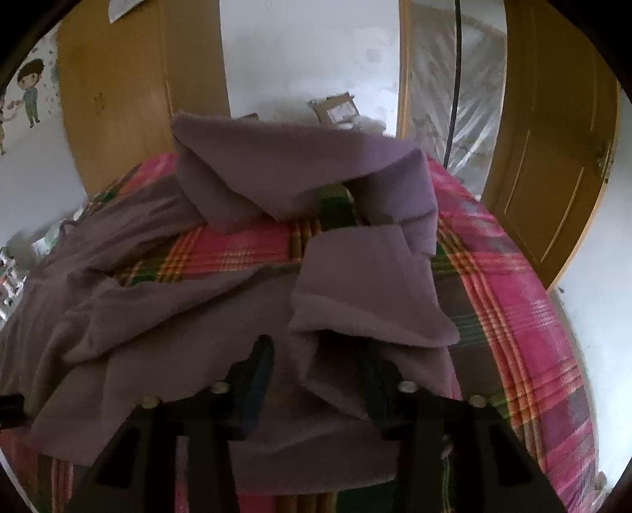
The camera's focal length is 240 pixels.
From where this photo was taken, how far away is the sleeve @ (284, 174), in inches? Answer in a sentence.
Looking through the camera, the sleeve @ (284, 174) is about 7.1 inches away.
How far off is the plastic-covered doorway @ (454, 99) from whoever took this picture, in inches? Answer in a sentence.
The plastic-covered doorway @ (454, 99) lies at roughly 42.5 inches from the camera.
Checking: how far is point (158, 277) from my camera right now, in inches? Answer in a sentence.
The distance from the camera to point (158, 277) comes out to 7.9 inches.
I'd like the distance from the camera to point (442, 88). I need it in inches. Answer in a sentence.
The distance from the camera to point (442, 88) comes out to 41.4 inches.
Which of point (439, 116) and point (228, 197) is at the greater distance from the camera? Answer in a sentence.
Of point (439, 116) and point (228, 197), the one with the larger depth is point (439, 116).
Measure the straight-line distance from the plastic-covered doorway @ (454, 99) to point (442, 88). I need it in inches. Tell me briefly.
The plastic-covered doorway @ (454, 99) and point (442, 88) are 4.4 inches apart.
